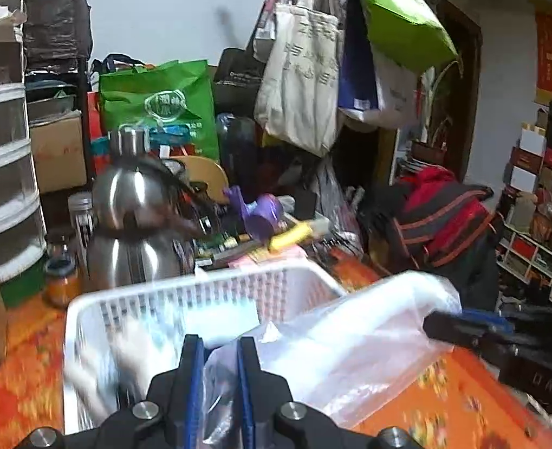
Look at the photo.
The surface at (62, 46) lies at roughly 699mm from the camera.
Between the surface at (247, 300) and the surface at (316, 72), the more distant from the lens is the surface at (316, 72).
Between the surface at (346, 361) and the surface at (168, 133), the one more in the foreground is the surface at (346, 361).
